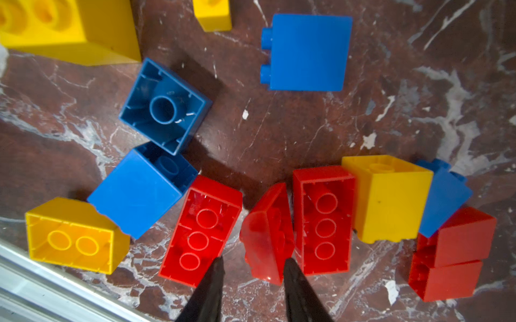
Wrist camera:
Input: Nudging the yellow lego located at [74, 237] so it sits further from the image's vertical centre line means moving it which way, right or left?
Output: Left
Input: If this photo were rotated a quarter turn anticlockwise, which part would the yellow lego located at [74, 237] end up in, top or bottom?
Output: Bottom
